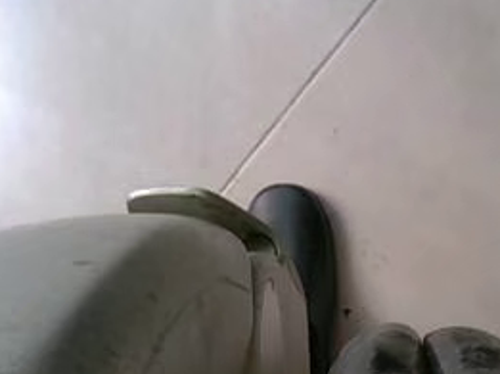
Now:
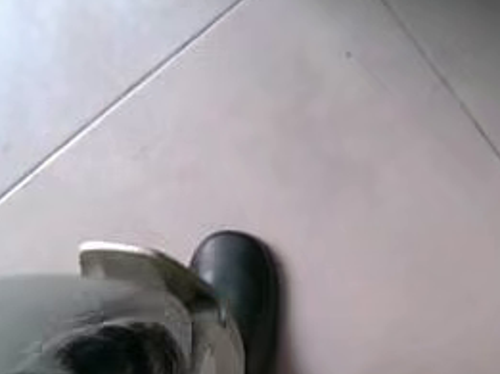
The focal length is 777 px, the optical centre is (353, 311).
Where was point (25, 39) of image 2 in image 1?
[205, 53]
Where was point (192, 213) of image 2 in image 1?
[394, 185]
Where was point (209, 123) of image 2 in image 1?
[394, 93]
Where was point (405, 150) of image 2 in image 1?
out of view
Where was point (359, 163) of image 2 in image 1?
out of view
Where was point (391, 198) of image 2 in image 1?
out of view
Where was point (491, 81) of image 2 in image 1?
out of view
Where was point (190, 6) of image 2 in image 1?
out of view
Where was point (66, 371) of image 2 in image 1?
on the gripper
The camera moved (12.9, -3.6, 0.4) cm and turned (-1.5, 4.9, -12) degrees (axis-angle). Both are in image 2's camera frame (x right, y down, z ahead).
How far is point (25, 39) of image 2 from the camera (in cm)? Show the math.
Match in image 1: (205, 53)
Lens distortion: small
With the camera's turn undone = (205, 53) rotated by (1.5, -4.9, 12) degrees = (195, -7)
Disparity in x = 195 - 25 = 170 px
Pixels from centre = 195 - 353 = -158 px
Depth = (focal length * move right - pixels from centre * move ahead) / disparity = (777 * 12.9 - (-158) * 0.4) / 170 = (10023.3 - (-63.2)) / 170 = 10086.5 / 170 = 59.3 cm
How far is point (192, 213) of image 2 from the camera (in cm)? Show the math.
Match in image 1: (394, 185)
Lens distortion: small
With the camera's turn undone = (394, 185) rotated by (1.5, -4.9, 12) degrees = (356, 169)
Disparity in x = 356 - 192 = 164 px
Pixels from centre = 356 - 353 = 3 px
Depth = (focal length * move right - pixels from centre * move ahead) / disparity = (777 * 12.9 - 3 * 0.4) / 164 = (10023.3 - 1.2) / 164 = 10022.1 / 164 = 61.1 cm
